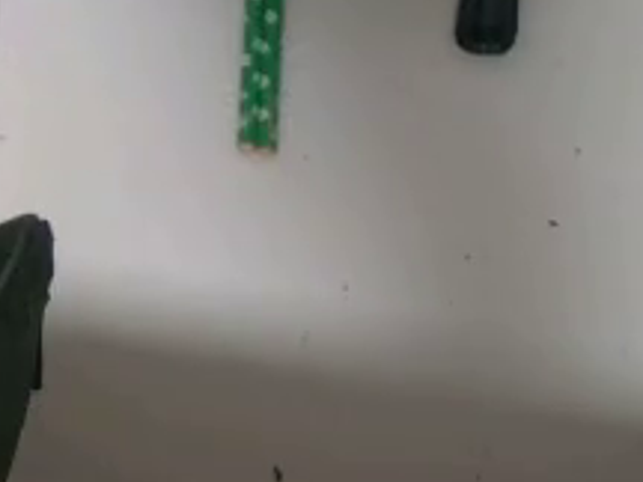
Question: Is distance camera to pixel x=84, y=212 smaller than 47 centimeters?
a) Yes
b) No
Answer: a) Yes

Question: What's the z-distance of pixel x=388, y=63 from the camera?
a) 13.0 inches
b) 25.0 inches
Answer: a) 13.0 inches

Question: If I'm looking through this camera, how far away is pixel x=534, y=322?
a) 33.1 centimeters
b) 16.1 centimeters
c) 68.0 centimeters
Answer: a) 33.1 centimeters

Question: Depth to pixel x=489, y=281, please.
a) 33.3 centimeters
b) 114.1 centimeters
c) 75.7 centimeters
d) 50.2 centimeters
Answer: a) 33.3 centimeters

